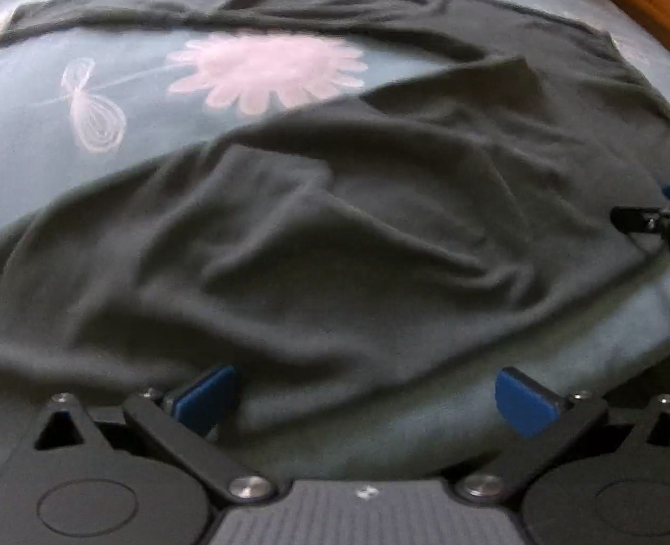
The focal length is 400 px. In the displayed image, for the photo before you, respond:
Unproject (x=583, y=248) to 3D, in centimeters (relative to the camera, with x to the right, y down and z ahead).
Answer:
(14.9, -1.5, 20.8)

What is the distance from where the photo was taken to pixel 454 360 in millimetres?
167

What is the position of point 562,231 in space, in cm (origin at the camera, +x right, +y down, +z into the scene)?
(13.6, -2.5, 21.1)

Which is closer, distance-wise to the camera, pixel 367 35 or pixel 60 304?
pixel 60 304

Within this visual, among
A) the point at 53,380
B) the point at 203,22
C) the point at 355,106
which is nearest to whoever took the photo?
the point at 53,380

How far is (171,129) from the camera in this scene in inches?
8.50

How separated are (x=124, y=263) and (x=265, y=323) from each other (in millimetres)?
73

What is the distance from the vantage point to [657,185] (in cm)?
25.8

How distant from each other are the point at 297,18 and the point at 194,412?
339 mm

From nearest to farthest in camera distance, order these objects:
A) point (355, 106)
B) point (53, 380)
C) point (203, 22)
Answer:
point (53, 380)
point (355, 106)
point (203, 22)

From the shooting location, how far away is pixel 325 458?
5.62 inches

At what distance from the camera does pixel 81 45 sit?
26.5 cm

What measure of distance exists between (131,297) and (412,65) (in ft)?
0.859

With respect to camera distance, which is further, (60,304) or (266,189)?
(266,189)

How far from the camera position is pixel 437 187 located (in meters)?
0.212

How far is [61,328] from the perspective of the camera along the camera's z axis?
148mm

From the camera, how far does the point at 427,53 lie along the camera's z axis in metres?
0.297

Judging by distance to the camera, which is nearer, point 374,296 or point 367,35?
point 374,296

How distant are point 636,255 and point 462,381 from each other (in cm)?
16.6

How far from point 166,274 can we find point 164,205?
4.0 cm

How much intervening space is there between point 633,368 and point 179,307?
0.811ft

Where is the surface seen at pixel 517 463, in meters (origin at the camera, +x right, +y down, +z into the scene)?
(0.034, 0.036, 0.064)

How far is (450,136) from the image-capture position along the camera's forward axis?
0.216 metres
